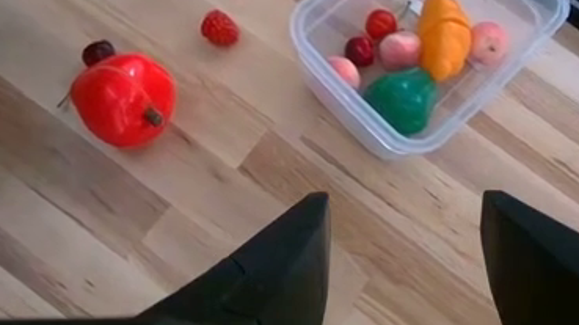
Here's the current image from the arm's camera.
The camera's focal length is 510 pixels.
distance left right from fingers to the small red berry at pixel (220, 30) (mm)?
Should be 116 mm left.
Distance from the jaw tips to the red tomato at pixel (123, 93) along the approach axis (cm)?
It's 19.7 cm.
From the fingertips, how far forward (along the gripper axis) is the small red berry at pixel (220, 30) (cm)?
27.2 cm in the pointing direction.
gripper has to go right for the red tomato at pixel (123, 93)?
Nope.
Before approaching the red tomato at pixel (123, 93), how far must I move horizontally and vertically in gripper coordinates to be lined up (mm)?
It's 157 mm left and 35 mm down in the gripper's frame.
